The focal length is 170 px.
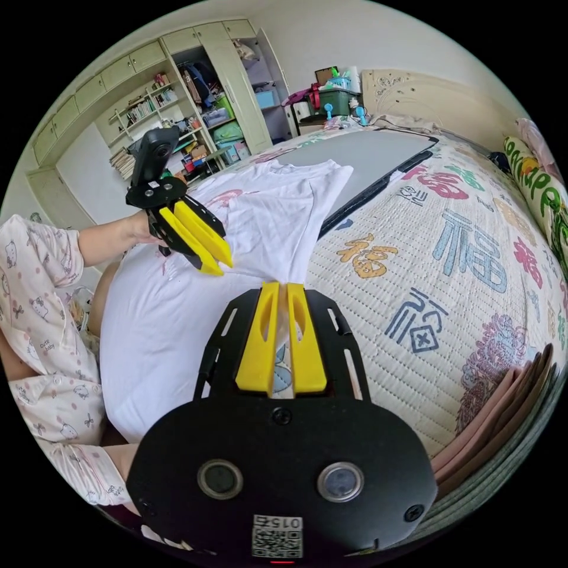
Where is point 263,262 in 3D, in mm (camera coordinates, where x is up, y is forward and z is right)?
(49, 281, -38)

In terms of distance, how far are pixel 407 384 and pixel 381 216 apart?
30.6 cm

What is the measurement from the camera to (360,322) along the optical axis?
0.665 ft

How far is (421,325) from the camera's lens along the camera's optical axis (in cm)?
17.3

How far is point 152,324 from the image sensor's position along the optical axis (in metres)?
0.288

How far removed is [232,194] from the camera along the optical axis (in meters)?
0.531

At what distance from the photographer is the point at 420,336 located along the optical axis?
0.167 metres

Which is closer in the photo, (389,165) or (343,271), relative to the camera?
(343,271)

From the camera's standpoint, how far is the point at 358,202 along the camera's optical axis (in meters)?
0.326

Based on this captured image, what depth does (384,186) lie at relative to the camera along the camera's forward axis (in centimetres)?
34.0

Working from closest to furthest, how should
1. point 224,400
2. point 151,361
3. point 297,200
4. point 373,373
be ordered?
point 224,400, point 373,373, point 151,361, point 297,200

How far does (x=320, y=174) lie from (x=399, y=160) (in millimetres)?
333

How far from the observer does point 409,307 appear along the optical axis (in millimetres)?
190

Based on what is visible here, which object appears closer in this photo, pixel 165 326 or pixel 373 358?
pixel 373 358

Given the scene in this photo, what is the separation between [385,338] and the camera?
18.2 centimetres

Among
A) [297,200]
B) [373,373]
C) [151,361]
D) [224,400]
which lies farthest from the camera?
[297,200]

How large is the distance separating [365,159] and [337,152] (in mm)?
168

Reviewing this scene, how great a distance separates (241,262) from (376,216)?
0.287 m

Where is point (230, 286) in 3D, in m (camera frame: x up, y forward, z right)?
(0.009, 0.275, -0.095)

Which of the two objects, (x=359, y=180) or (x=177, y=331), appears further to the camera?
(x=359, y=180)

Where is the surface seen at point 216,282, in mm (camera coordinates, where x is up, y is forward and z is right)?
(16, 287, -127)

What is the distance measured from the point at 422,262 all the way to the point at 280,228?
27.1 centimetres

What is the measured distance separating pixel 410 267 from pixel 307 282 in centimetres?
17.0
